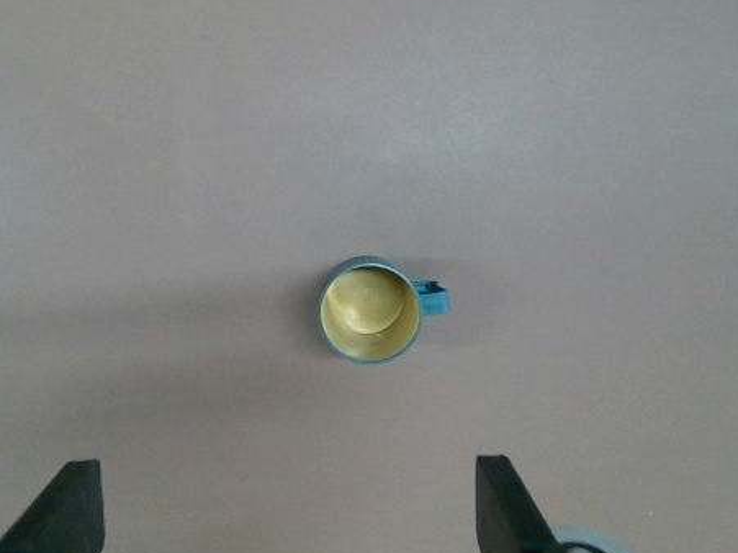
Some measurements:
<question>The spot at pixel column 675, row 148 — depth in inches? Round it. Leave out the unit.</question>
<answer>23</answer>
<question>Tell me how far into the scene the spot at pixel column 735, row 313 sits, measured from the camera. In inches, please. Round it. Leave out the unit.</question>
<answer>24</answer>
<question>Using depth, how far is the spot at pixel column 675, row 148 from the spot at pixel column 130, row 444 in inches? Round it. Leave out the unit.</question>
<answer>23</answer>
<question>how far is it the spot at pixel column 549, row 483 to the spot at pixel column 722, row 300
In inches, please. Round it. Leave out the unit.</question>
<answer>9</answer>
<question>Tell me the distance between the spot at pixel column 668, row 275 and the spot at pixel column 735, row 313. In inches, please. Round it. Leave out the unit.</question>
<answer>3</answer>
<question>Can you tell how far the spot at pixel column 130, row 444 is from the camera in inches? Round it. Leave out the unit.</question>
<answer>24</answer>
